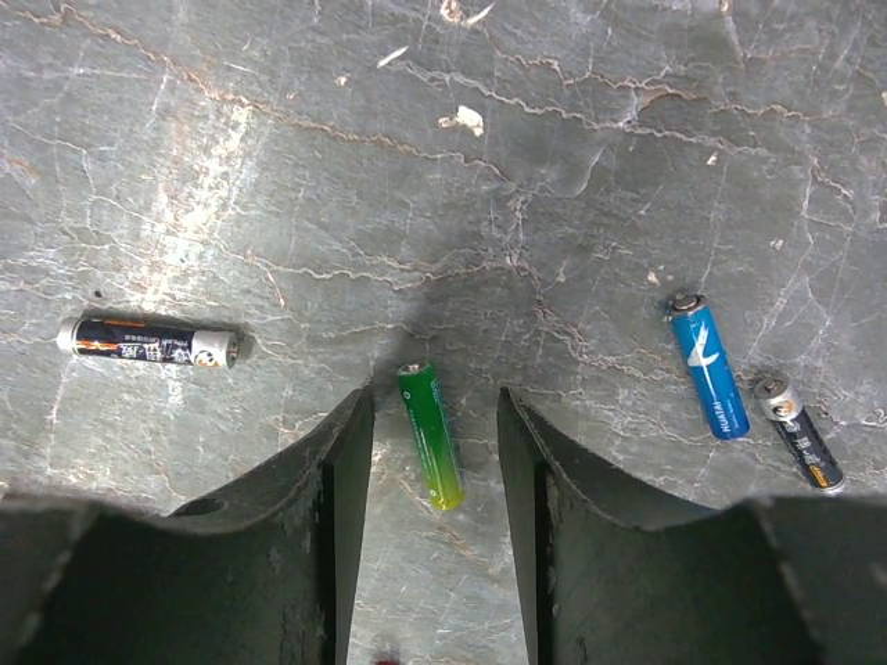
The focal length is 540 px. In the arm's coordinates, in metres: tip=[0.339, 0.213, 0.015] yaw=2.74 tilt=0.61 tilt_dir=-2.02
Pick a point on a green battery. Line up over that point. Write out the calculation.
Green battery: pixel (417, 377)
Spot straight below the gripper: (432, 399)
Gap right in the picture: about -0.004 m
Gap up in the picture: about 0.007 m
Picture right, in the arm's axes = (cos(yaw), sin(yaw)) = (cos(2.74), sin(2.74)) = (-0.920, 0.391)
Picture up, in the arm's axes = (-sin(yaw), cos(yaw)) = (-0.391, -0.920)
Move = gap right * picture right + gap up * picture up = -0.004 * (-0.920, 0.391) + 0.007 * (-0.391, -0.920) = (0.001, -0.008) m
Goal = tip + move = (0.339, 0.213) + (0.001, -0.008) = (0.340, 0.205) m
Distance to move = sqrt(0.001^2 + (-0.008)^2) = 0.008 m
Lined up to begin with (within 0.02 m)? 0.008 < 0.02, so yes
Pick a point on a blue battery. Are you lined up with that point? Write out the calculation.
Blue battery: pixel (695, 326)
Spot straight below the gripper: (432, 399)
Gap right in the picture: about 0.068 m
Gap up in the picture: about 0.021 m
Picture right, in the arm's axes = (cos(yaw), sin(yaw)) = (cos(2.74), sin(2.74)) = (-0.920, 0.391)
Picture up, in the arm's axes = (-sin(yaw), cos(yaw)) = (-0.391, -0.920)
Move = gap right * picture right + gap up * picture up = 0.068 * (-0.920, 0.391) + 0.021 * (-0.391, -0.920) = (-0.071, 0.007) m
Goal = tip + move = (0.339, 0.213) + (-0.071, 0.007) = (0.268, 0.220) m
Distance to move = sqrt((-0.071)^2 + 0.007^2) = 0.071 m
Lined up (within 0.02 m)? 0.071 >= 0.02, so no
